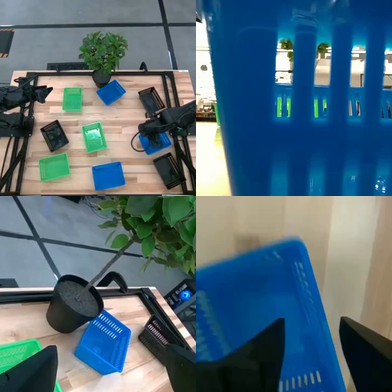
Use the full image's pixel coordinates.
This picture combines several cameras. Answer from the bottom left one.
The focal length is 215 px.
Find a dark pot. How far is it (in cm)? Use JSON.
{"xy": [73, 312], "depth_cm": 44.3}
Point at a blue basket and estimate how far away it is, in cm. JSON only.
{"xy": [103, 342], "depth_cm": 58.2}
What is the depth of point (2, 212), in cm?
218.3
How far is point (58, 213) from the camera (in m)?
2.924
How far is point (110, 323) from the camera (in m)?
0.585
